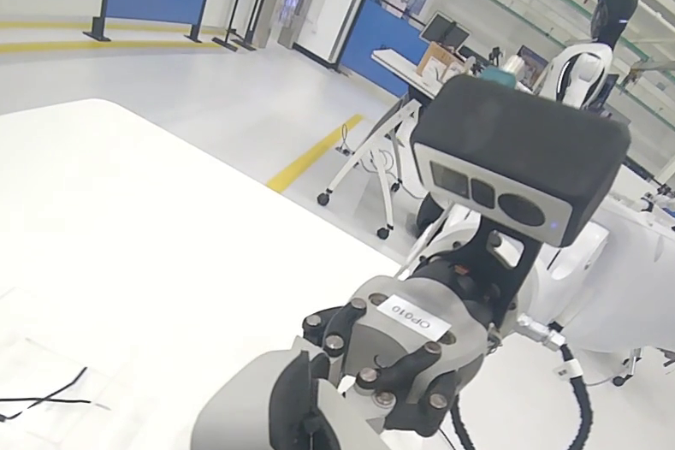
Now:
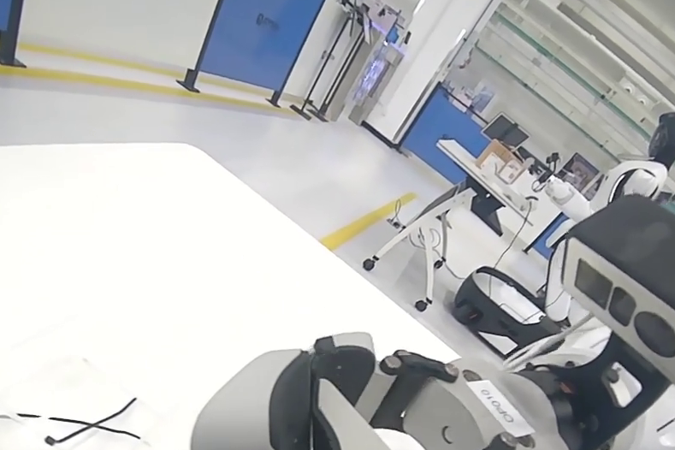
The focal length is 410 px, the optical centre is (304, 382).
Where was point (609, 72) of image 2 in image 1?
out of view
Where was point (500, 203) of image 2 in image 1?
hidden
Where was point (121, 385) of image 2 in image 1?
[71, 357]
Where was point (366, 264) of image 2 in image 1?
[320, 200]
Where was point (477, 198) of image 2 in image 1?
[423, 108]
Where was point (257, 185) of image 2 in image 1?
[194, 133]
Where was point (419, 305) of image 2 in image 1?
[381, 233]
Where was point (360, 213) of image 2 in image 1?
[307, 146]
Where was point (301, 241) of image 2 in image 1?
[237, 182]
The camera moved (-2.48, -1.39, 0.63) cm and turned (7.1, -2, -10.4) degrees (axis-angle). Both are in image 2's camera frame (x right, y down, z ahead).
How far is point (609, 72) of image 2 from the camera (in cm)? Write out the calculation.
Same point in image 1: out of view, so can't triangulate
Depth by eye ≈ 435.5 cm
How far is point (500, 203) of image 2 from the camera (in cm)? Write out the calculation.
Same point in image 1: hidden, so can't triangulate
Depth by eye ≈ 213.7 cm
